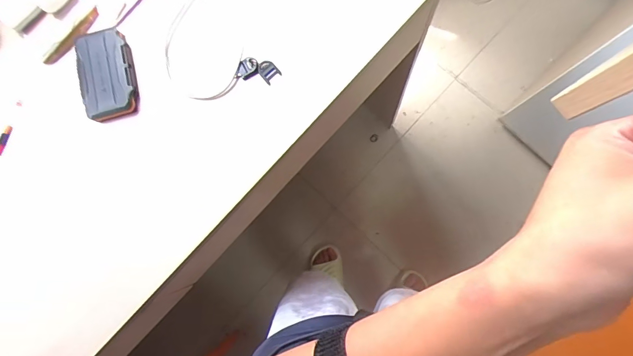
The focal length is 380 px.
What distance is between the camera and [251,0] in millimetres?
547

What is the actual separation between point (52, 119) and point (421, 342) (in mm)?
711

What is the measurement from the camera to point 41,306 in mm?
463

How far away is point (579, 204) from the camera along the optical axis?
0.534 feet

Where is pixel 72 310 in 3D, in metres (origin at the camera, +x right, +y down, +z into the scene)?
(-0.350, 0.191, 0.543)

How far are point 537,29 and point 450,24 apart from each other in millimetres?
281

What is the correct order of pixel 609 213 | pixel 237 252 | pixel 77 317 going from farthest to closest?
pixel 237 252 > pixel 77 317 > pixel 609 213

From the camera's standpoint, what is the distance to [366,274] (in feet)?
4.01

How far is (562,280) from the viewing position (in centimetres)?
16.2

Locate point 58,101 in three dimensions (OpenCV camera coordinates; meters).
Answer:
(-0.447, -0.133, 0.656)

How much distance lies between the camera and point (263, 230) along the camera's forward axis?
3.983ft

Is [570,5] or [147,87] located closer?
[147,87]

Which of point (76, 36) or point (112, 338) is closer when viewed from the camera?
point (112, 338)

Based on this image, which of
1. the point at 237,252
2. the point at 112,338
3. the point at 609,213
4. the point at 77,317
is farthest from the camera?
the point at 237,252

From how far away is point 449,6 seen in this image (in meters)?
1.30

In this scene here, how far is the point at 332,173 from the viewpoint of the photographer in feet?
4.17

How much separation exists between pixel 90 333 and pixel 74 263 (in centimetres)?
18.3

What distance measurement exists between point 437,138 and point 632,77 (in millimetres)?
1082

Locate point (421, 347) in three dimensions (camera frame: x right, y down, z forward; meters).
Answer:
(0.052, 0.084, 0.187)

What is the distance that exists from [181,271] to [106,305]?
8.03 inches

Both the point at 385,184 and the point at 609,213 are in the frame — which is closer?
the point at 609,213

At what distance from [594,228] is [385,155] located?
1.13 meters

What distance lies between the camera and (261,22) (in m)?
0.54
